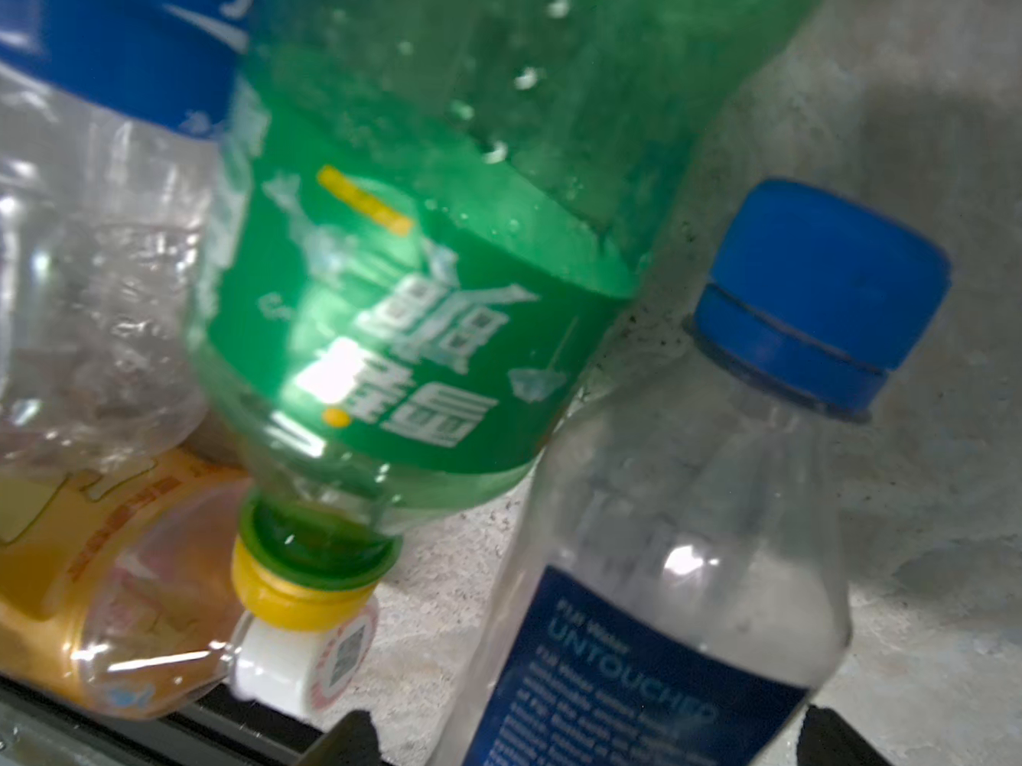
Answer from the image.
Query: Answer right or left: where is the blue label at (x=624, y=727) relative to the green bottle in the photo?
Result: Right
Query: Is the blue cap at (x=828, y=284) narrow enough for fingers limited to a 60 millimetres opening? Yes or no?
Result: Yes
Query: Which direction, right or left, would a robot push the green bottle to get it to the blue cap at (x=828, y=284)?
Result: Right
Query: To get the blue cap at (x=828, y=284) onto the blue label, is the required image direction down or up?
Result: Down
